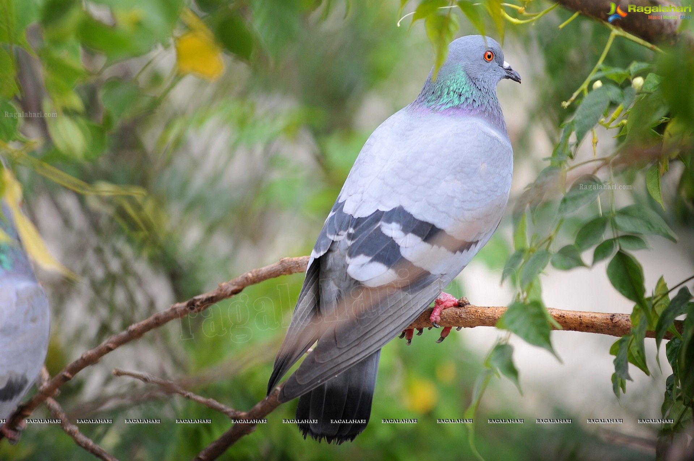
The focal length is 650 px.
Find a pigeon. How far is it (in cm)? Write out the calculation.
Position in the image: (397, 238)
Opposite edges: (300, 430), (497, 43)
Apparent span = sqrt((497 - 300)^2 + (430 - 43)^2) = 434 px
Physical span: about 29.5 cm
Distance = focal length * physical span / apparent span = 650 * 29.5 / 434 = 44.2 cm
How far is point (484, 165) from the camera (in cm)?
46.0
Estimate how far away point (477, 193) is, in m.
0.449
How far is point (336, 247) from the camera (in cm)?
43.6
